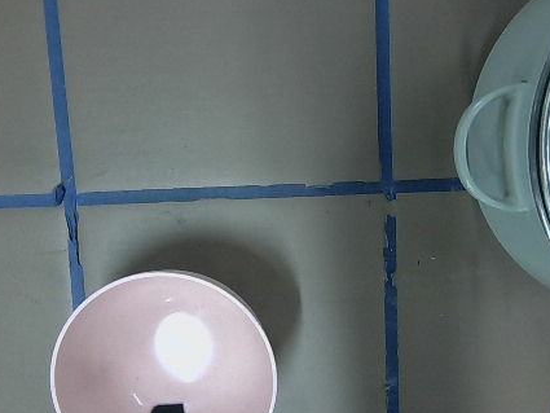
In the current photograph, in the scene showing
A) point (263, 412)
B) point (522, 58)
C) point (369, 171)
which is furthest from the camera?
point (369, 171)

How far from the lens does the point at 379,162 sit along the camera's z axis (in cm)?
44.9

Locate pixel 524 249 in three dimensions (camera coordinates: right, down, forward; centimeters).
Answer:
(15.9, 2.7, 37.3)

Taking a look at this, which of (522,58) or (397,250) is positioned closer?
(522,58)

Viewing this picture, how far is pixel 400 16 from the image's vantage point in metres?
0.43

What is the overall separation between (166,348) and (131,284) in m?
0.08

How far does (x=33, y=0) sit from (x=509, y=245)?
38.0 centimetres

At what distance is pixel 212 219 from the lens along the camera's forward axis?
18.11 inches

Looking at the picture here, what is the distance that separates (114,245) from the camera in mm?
466

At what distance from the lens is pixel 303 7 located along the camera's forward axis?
436 millimetres

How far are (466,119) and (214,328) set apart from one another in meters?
0.25

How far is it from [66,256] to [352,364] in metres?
0.23

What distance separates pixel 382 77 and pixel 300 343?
0.21m

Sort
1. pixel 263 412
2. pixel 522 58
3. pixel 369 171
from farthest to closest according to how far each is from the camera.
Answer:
pixel 369 171
pixel 263 412
pixel 522 58

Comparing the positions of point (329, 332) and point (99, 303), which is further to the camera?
point (329, 332)

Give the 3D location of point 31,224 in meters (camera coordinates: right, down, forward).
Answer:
(-0.182, 0.014, 0.466)

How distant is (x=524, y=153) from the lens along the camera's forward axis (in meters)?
0.32

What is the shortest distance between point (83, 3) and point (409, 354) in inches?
14.15

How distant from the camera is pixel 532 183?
1.053 ft

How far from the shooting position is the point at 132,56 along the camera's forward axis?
0.45 metres

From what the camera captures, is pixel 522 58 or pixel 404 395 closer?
pixel 522 58

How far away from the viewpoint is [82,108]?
452 millimetres

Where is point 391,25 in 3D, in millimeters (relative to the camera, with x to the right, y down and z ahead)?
(85, -133, 435)
